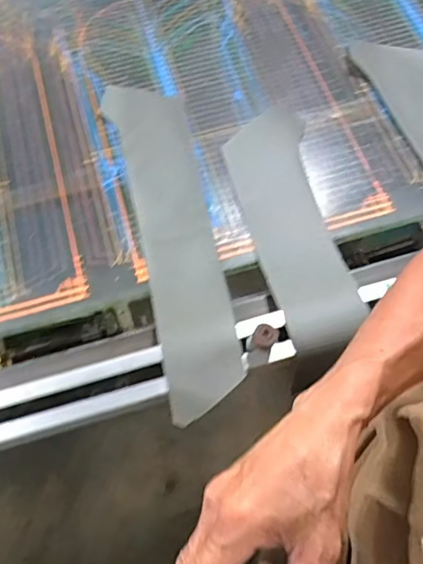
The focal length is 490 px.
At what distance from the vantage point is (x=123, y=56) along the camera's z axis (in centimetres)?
69.2

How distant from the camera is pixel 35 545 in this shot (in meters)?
1.068

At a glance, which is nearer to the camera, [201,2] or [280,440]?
[280,440]

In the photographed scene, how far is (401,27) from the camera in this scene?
70.8 centimetres

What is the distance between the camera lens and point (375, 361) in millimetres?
332

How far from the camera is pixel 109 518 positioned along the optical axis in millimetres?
1118

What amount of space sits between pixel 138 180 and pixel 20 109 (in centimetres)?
21.1

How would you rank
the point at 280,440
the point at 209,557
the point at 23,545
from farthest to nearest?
the point at 23,545
the point at 280,440
the point at 209,557

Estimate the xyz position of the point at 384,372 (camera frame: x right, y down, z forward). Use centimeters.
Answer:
(11.1, 5.7, 33.0)

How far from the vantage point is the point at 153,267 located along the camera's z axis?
0.573 m

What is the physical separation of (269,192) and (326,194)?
0.070 m

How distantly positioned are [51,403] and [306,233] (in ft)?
1.124

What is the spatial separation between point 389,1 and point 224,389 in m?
0.632

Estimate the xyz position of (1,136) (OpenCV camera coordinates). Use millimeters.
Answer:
(-289, -200, 636)

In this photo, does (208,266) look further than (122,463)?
No

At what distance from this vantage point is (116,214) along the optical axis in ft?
1.962

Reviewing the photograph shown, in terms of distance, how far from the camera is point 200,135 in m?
0.643

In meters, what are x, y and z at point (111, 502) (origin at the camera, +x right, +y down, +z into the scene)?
(-0.231, 0.498, 1.128)

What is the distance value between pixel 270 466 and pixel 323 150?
458 millimetres

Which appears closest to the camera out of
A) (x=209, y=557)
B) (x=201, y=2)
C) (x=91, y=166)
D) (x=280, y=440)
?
(x=209, y=557)

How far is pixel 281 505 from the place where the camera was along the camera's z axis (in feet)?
0.920

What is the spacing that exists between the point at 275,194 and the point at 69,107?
12.30 inches
